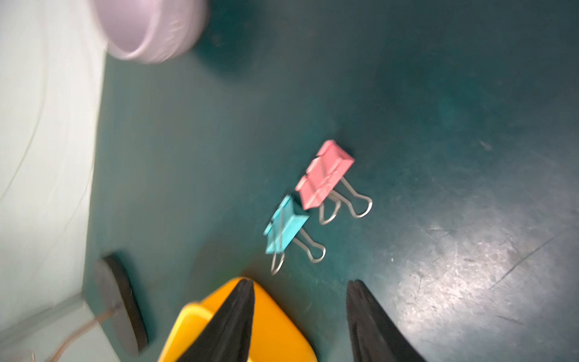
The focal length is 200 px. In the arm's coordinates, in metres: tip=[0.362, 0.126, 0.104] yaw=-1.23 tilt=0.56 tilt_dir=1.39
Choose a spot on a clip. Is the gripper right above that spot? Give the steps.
Clip: pixel (326, 170)
Going straight down, the gripper lands at: (348, 219)
Gap right in the picture ~ -0.017 m
Gap up in the picture ~ 0.041 m
Picture right, in the arm's axes = (cos(yaw), sin(yaw)) = (cos(-1.23), sin(-1.23)) = (0.334, -0.942)
Picture up, in the arm's axes = (-sin(yaw), cos(yaw)) = (0.942, 0.334)
Move = gap right * picture right + gap up * picture up = -0.017 * (0.334, -0.942) + 0.041 * (0.942, 0.334) = (0.033, 0.030) m
New position = tip + move = (0.362, 0.126) + (0.033, 0.030) = (0.395, 0.156) m
Distance to move = sqrt(0.033**2 + 0.030**2) = 0.045 m
Lined up (within 0.02 m)? 0.045 >= 0.02, so no
